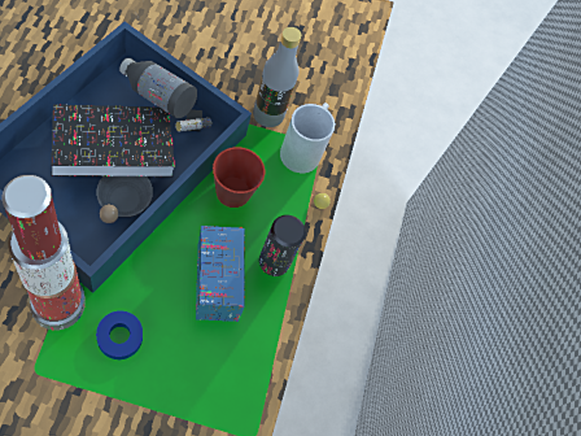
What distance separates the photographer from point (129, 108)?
1207mm

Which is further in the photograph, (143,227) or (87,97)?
(87,97)

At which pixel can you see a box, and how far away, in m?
(221, 274), 1.091 m

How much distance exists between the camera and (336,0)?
1478 mm

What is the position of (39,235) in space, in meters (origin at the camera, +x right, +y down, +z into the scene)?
(-0.289, 0.021, 0.797)

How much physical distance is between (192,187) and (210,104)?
0.16 metres

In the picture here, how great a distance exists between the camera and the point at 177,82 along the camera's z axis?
1.18m

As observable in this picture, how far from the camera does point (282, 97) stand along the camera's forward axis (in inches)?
48.44

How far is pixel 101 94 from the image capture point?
4.177ft

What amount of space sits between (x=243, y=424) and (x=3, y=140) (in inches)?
23.75

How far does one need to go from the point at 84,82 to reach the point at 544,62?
856mm

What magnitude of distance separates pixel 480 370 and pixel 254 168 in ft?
1.58

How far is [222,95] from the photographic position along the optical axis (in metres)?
1.23

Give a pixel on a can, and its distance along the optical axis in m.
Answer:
(33, 217), 0.751 m

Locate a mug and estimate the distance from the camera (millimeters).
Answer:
(302, 148), 1211 millimeters

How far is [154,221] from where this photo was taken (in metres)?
1.15

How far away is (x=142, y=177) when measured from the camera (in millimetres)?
1187

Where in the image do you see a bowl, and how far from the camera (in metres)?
(125, 193), 1.194 metres

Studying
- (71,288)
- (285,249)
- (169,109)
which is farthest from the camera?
(169,109)

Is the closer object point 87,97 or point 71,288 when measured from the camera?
point 71,288

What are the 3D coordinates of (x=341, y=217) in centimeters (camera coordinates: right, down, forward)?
(14.9, -0.3, 214.2)
